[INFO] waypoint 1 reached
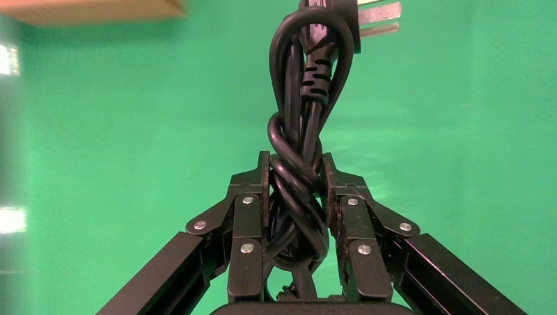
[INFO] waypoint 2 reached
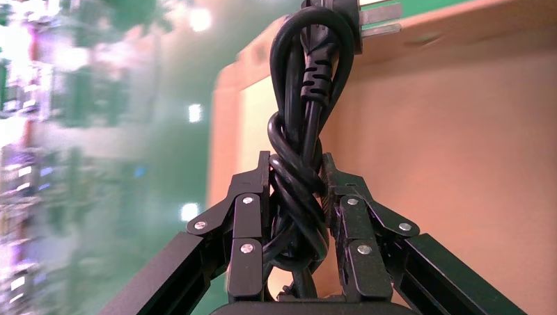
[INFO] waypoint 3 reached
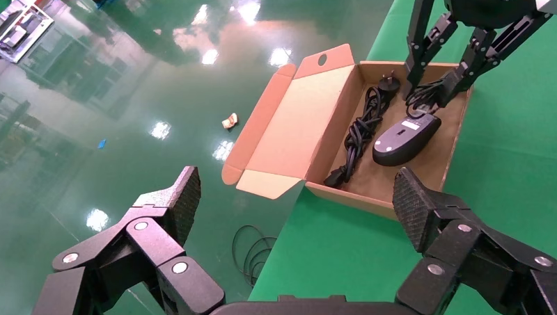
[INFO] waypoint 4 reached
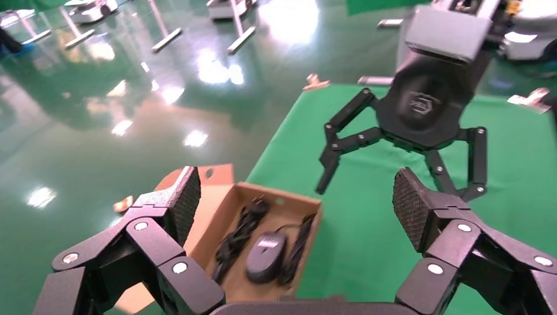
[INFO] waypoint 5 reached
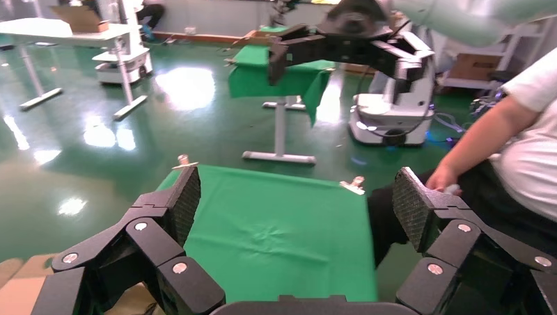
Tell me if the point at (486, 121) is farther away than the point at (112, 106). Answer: no
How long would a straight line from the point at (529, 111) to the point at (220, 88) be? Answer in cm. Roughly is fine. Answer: 328 centimeters
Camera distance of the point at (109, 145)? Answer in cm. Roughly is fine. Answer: 253 centimeters
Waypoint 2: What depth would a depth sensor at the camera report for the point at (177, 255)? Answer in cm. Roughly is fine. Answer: 9 centimeters
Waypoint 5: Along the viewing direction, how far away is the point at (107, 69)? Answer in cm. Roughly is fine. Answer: 363 centimeters
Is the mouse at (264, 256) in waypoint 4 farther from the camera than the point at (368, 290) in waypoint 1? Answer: yes
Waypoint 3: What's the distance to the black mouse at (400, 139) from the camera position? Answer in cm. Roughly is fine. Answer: 42 centimeters
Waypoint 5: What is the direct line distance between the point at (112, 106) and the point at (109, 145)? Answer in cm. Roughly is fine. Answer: 79 centimeters
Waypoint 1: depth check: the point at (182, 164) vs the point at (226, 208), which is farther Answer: the point at (182, 164)
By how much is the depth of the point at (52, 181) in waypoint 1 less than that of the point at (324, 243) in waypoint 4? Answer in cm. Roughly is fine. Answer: 19 centimeters
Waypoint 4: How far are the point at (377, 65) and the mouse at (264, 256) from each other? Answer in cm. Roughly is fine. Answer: 227 centimeters
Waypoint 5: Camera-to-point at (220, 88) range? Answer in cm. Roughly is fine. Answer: 360 centimeters
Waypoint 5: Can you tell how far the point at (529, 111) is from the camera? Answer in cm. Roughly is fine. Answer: 66 centimeters
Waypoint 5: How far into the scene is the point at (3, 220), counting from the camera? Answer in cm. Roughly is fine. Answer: 181 centimeters
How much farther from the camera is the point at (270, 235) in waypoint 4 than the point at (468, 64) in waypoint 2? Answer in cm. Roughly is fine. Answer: 30 centimeters
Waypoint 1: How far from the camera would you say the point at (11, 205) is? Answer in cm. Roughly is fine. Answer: 35 centimeters
